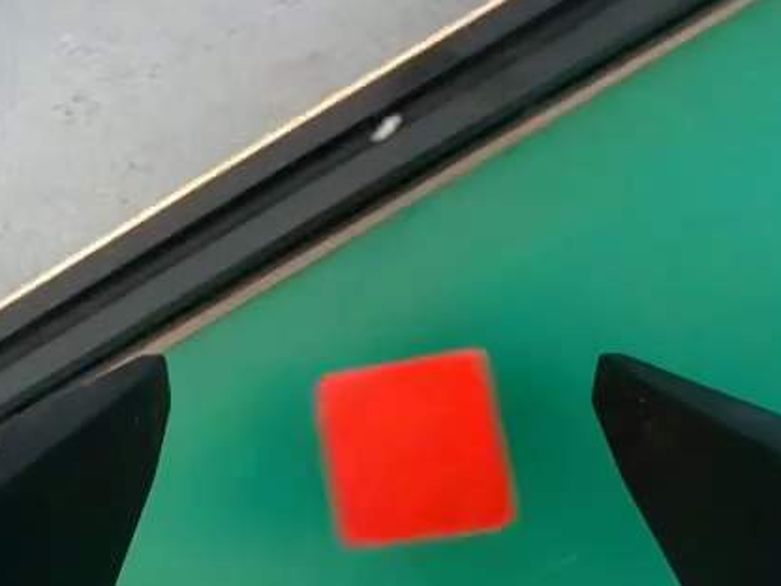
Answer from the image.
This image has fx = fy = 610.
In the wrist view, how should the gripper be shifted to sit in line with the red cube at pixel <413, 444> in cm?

right by 0.5 / down by 0.7

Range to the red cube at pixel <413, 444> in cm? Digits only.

10.4

